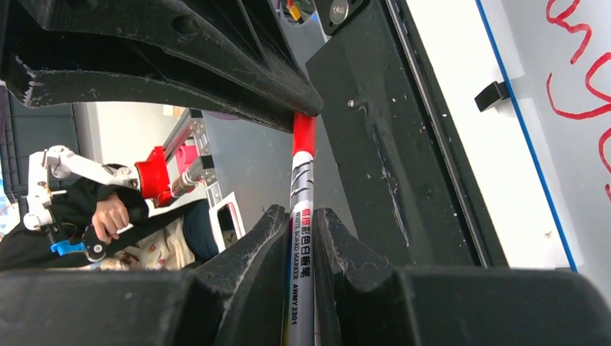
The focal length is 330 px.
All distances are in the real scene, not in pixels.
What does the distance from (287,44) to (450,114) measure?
0.631 ft

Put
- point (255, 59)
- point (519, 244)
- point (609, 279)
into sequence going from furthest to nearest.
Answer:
point (519, 244), point (609, 279), point (255, 59)

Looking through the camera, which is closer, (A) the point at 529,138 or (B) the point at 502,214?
(A) the point at 529,138

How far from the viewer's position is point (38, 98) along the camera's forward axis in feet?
0.384

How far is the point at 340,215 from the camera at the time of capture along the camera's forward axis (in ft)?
1.412

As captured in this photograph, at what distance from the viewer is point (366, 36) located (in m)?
0.364

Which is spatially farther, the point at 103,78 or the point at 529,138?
the point at 529,138

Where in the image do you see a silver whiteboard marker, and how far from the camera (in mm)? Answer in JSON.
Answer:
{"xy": [300, 247], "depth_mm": 122}

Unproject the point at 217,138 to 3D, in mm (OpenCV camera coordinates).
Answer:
(-186, -72, 704)

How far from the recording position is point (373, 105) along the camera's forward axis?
36.9 centimetres

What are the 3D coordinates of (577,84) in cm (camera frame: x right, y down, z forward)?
(13.2, -4.3, 15.9)

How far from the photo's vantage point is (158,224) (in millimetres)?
976

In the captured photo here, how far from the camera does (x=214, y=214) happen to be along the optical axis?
0.752m

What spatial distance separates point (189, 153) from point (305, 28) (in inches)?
19.37

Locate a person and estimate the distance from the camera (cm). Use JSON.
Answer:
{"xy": [107, 217], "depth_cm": 76.6}

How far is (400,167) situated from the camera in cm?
35.1

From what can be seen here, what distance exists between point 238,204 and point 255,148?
0.440 ft

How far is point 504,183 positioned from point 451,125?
0.220 feet

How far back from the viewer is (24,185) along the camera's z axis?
172.3cm
